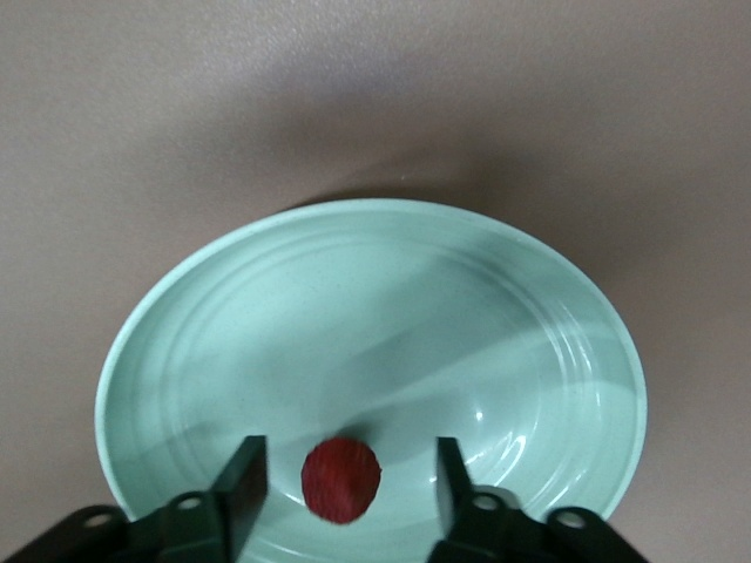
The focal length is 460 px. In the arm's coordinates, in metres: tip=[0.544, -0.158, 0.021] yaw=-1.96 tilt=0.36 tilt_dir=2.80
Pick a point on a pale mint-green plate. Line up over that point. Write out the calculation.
Pale mint-green plate: at (400, 323)
Going straight down, the gripper lands at: (352, 415)
Error right in the picture ~ 0.019 m
Error up in the picture ~ 0.043 m
Picture right, in the arm's axes = (cos(yaw), sin(yaw)) = (cos(-1.96), sin(-1.96)) = (-0.379, -0.925)
Picture up, in the arm's axes = (-sin(yaw), cos(yaw)) = (0.925, -0.379)
Move = error right * picture right + error up * picture up = 0.019 * (-0.379, -0.925) + 0.043 * (0.925, -0.379) = (0.033, -0.034) m
Goal = tip + move = (0.544, -0.158) + (0.033, -0.034) = (0.577, -0.192) m
Distance to move = sqrt(0.033**2 + (-0.034)**2) = 0.047 m
Lined up already (within 0.02 m)? 0.047 >= 0.02, so no
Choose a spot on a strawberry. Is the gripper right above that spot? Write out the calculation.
Strawberry: at (340, 474)
Going straight down, the gripper lands at: (352, 415)
Error right in the picture ~ -0.004 m
Error up in the picture ~ -0.008 m
Picture right, in the arm's axes = (cos(yaw), sin(yaw)) = (cos(-1.96), sin(-1.96)) = (-0.379, -0.925)
Picture up, in the arm's axes = (-sin(yaw), cos(yaw)) = (0.925, -0.379)
Move = error right * picture right + error up * picture up = -0.004 * (-0.379, -0.925) + (-0.008) * (0.925, -0.379) = (-0.006, 0.007) m
Goal = tip + move = (0.544, -0.158) + (-0.006, 0.007) = (0.538, -0.151) m
Distance to move = sqrt((-0.006)**2 + 0.007**2) = 0.009 m
Lined up (within 0.02 m)? 0.009 < 0.02, so yes
